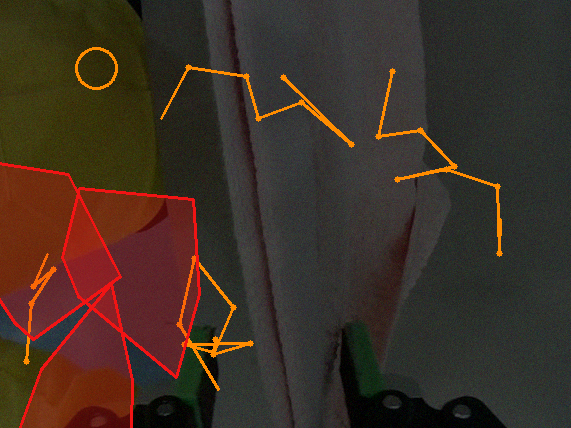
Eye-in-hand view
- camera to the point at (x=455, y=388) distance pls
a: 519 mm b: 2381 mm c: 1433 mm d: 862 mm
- a
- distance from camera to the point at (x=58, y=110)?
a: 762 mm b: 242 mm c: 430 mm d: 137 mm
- c
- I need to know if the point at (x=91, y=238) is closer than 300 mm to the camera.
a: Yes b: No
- b
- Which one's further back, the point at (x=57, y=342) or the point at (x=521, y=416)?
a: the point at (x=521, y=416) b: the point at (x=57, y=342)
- b
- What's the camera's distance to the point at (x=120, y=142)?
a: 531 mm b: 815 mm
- a
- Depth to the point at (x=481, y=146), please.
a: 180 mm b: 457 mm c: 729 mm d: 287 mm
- b
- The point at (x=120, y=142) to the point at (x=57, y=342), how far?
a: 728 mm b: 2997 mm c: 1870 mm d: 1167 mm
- c
